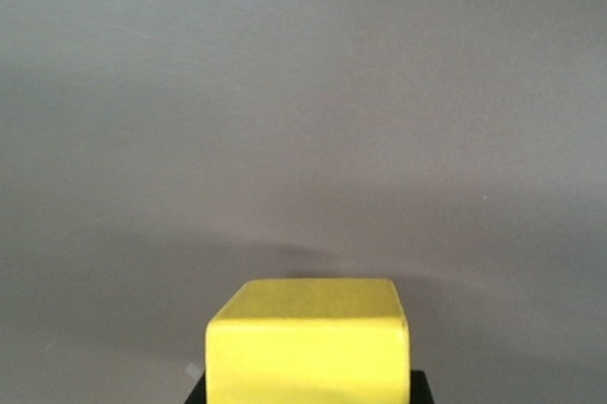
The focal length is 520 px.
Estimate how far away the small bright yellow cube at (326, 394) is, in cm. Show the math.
True span ≈ 5.1 cm
Edges: (207, 394), (408, 394)
Span in pixels = 408 - 207 = 201 px
Depth = focal length * true span / span in pixels = 520 * 5.1 / 201 = 13.2 cm
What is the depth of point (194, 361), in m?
0.22
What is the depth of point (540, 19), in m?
0.19
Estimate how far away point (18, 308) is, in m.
0.21
